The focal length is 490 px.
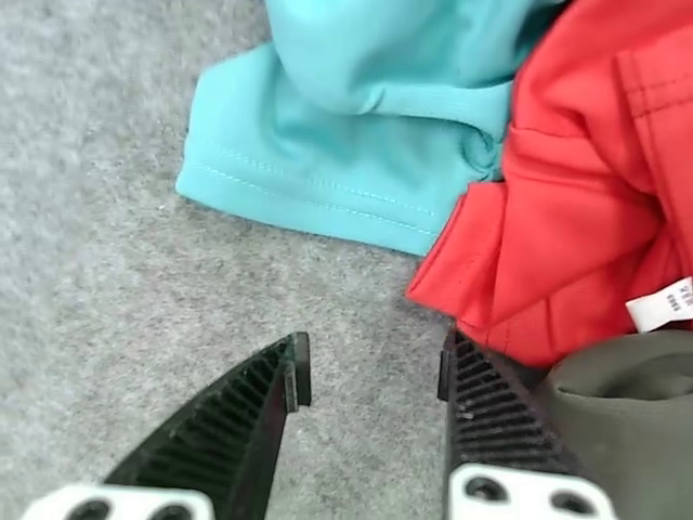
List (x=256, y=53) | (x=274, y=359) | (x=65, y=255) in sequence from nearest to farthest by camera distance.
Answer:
(x=274, y=359) → (x=256, y=53) → (x=65, y=255)

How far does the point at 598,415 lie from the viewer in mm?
127

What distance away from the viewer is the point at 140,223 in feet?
0.552

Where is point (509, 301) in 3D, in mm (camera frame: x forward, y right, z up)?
(152, 54, -14)

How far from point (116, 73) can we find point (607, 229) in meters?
0.158

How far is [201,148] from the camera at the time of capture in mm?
143

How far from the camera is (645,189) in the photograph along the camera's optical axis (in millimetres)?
135

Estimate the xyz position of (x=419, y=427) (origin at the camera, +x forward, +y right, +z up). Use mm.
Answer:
(184, 32, -64)

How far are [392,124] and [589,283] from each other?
0.258 feet

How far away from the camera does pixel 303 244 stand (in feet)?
0.558

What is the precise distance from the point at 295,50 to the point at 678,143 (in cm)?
10.0

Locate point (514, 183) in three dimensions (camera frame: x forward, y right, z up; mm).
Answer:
(139, 51, 20)

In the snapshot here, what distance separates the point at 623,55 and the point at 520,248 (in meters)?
0.056

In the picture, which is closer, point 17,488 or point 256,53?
point 256,53

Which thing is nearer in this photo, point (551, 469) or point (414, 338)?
point (551, 469)

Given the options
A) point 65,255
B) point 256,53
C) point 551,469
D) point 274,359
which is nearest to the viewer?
point 551,469

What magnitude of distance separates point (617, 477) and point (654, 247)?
63mm

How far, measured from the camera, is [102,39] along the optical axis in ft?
0.515

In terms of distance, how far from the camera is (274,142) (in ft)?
0.483

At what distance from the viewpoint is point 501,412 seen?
0.095m

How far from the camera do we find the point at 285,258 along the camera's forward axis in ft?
0.561

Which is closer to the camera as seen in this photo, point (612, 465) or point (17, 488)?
point (612, 465)

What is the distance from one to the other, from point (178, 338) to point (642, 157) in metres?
0.156
